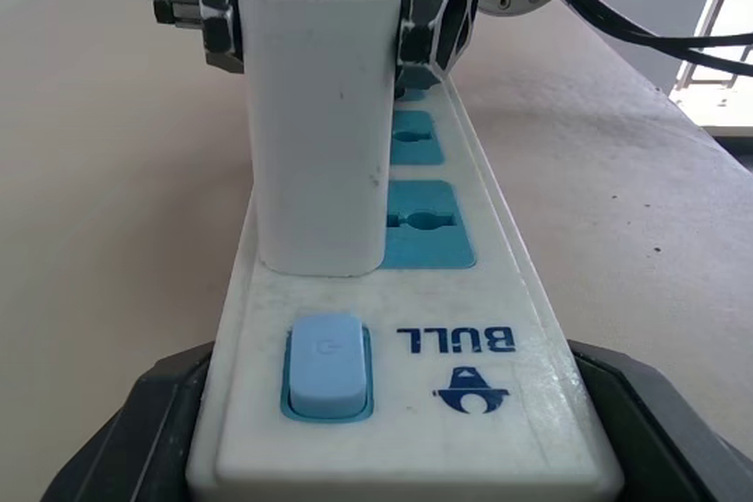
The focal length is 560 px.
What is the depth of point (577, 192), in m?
0.176
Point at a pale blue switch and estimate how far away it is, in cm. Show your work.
Pixel: (326, 365)
Edge pixels: (283, 366), (369, 366)
Size in the image = 369 - 283 = 86 px
True size ≈ 1.2 cm
Distance from the camera = focal length * true size / size in the image = 560 * 1.2 / 86 = 7.8 cm
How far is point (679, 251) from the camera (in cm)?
15.5
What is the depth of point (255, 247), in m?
0.104
